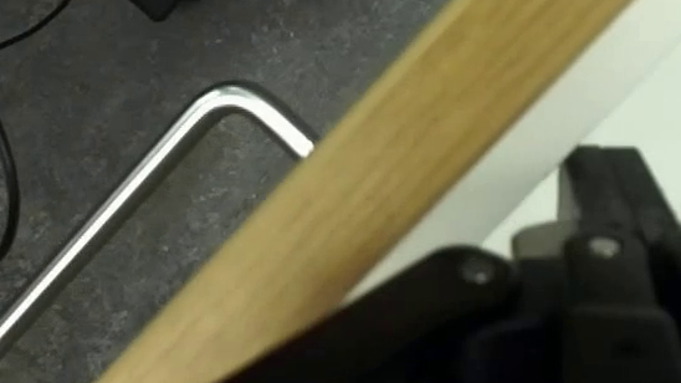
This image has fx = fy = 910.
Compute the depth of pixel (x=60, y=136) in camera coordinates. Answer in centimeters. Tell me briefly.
The z-distance from the camera to pixel (x=60, y=136) is 105.1 cm.

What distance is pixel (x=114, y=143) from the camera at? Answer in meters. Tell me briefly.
The estimated depth of pixel (x=114, y=143) from the camera is 1.042 m.

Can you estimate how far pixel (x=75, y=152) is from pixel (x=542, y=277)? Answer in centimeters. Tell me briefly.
Between pixel (x=542, y=277) and pixel (x=75, y=152), the distance is 97.9 cm.

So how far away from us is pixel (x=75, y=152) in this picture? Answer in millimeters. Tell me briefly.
Relative to the camera, pixel (x=75, y=152) sits at a depth of 1051 mm.

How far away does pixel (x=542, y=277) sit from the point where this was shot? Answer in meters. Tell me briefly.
Pixel (x=542, y=277) appears at a camera distance of 0.129 m.

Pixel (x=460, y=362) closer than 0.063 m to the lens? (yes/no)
No.

